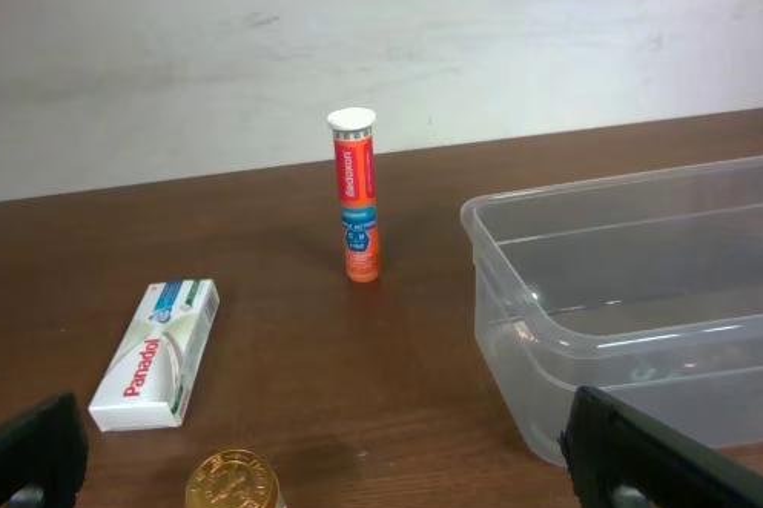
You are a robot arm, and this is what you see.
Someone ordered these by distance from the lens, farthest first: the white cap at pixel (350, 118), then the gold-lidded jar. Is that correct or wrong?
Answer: Correct.
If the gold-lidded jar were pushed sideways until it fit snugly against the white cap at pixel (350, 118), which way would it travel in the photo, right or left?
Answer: Right.
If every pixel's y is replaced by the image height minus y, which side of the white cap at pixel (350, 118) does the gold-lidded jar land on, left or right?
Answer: Left.
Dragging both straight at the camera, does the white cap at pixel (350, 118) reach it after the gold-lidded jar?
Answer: Yes.
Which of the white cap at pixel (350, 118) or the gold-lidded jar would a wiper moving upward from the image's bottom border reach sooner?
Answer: The gold-lidded jar.
